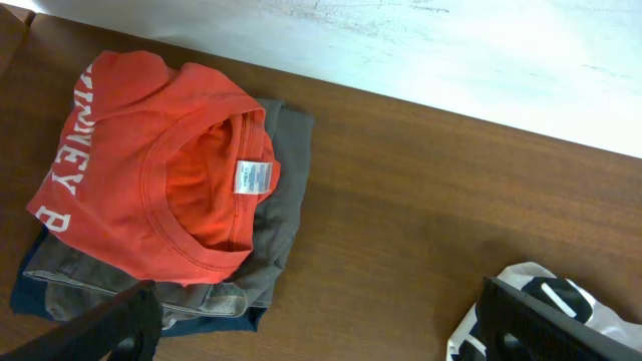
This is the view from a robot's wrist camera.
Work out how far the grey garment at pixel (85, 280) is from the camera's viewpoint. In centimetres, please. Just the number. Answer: 31.8
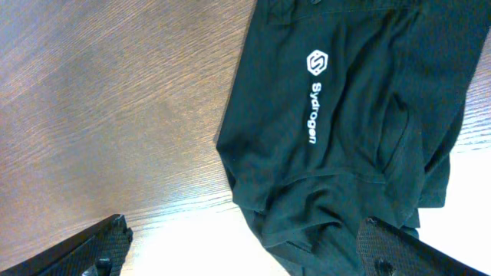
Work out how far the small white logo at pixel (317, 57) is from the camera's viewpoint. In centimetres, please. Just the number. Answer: 24.5
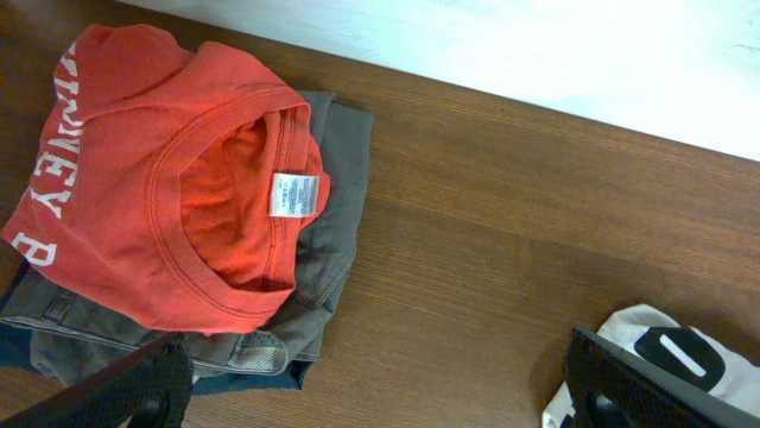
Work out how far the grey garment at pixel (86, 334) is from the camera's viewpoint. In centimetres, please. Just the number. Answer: 29.3
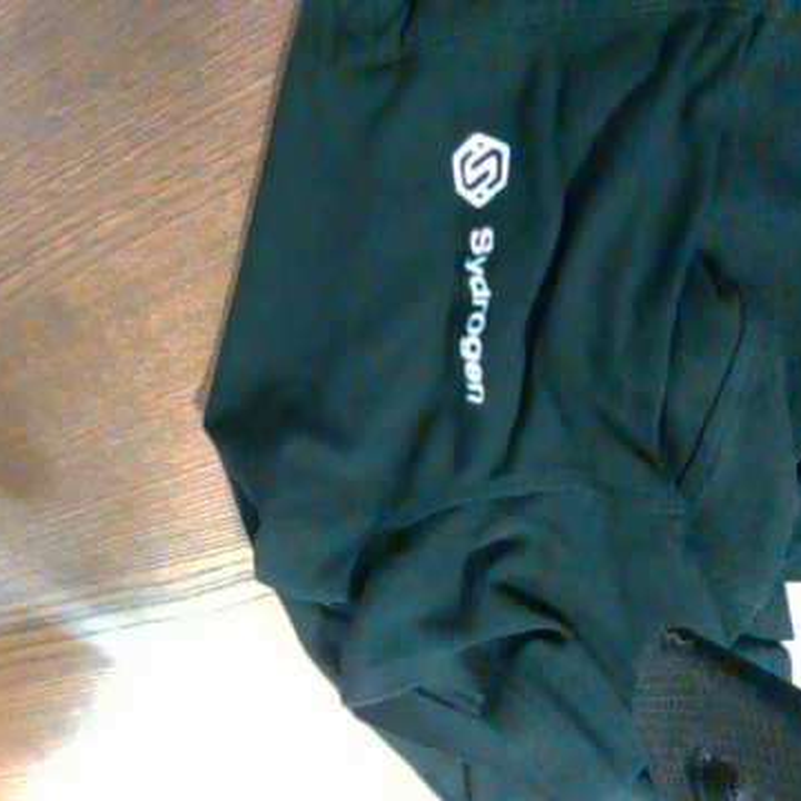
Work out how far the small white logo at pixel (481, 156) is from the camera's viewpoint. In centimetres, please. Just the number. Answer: 24.7
